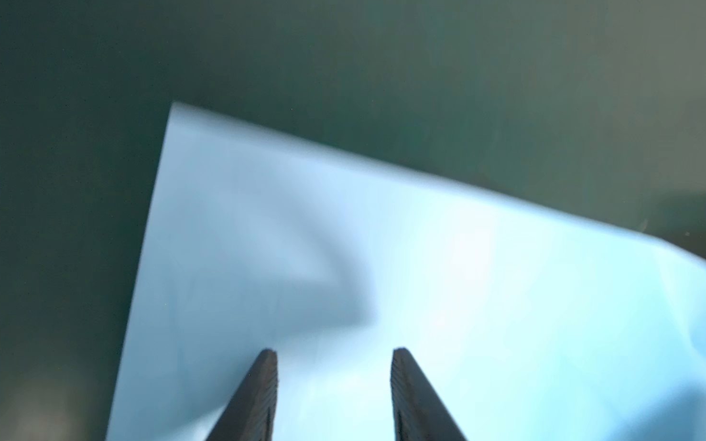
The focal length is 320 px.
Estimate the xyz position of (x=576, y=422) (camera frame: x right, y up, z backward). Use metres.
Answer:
(0.113, -0.095, -0.181)

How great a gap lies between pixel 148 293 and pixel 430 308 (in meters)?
0.094

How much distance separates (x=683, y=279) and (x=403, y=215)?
216mm

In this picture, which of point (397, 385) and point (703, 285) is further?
point (703, 285)

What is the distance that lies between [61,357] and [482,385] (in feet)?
0.478

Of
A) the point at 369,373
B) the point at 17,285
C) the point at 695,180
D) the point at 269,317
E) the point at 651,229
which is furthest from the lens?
the point at 695,180

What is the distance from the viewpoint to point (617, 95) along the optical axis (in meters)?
0.165

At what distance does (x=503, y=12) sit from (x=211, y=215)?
0.127 meters

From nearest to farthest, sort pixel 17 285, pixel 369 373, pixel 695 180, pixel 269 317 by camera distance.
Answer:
pixel 17 285, pixel 269 317, pixel 369 373, pixel 695 180

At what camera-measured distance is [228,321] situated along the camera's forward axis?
0.092 metres

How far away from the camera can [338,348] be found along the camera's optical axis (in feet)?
0.364

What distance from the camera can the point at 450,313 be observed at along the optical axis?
0.431ft

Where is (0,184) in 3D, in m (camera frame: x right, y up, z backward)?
(-0.076, 0.007, -0.064)

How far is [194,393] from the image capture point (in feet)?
0.298

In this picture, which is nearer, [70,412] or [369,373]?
[70,412]

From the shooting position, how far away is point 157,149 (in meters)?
0.076

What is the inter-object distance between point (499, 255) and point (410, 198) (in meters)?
0.051

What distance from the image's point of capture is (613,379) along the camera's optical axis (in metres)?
0.193

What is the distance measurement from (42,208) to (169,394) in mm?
54

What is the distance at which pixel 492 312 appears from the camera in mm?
141

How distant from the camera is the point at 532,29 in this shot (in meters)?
0.131

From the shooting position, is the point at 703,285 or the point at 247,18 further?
the point at 703,285

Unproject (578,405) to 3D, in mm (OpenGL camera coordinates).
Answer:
(114, -87, -180)
